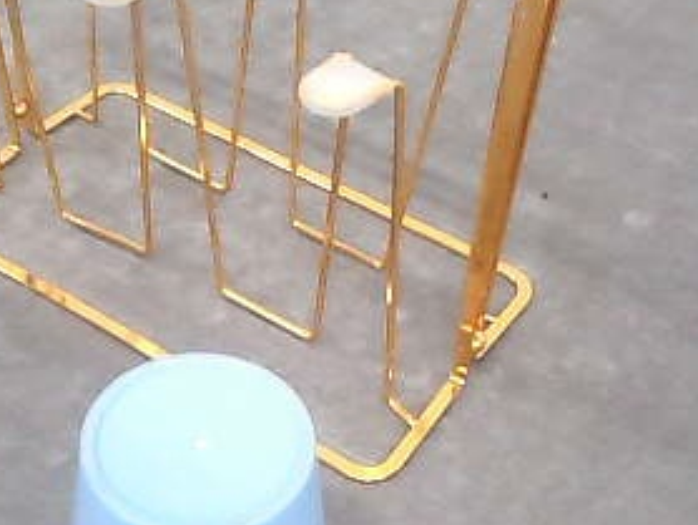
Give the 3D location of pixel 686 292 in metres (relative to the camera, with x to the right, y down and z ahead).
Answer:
(0.137, 0.013, 0.475)

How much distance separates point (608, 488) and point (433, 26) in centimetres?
29.5

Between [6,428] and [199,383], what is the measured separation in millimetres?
149

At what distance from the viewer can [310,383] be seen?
423mm

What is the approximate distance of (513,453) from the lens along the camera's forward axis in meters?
0.407

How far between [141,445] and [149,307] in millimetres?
187

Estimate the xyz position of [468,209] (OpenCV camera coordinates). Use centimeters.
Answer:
(5.2, -2.3, 50.5)

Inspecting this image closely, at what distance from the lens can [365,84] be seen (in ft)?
1.038

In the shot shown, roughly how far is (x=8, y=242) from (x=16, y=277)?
2.4cm

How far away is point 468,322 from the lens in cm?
40.5

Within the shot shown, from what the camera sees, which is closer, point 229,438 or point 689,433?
point 229,438

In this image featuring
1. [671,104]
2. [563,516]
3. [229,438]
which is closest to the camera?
[229,438]

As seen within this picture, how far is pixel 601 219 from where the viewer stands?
0.505 meters

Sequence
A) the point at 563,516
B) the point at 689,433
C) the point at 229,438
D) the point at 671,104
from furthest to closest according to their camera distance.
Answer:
the point at 671,104 > the point at 689,433 > the point at 563,516 > the point at 229,438

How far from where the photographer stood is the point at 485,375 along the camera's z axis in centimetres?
43.3

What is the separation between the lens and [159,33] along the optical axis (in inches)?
23.10

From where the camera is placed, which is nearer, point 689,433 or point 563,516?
point 563,516

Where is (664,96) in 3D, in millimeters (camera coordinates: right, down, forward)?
(152, -79, 576)

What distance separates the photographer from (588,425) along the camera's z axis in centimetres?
41.9

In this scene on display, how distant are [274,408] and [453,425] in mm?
152

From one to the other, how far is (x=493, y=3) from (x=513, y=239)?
0.189m

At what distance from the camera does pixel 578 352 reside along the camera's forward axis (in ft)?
1.462

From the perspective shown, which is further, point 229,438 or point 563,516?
point 563,516
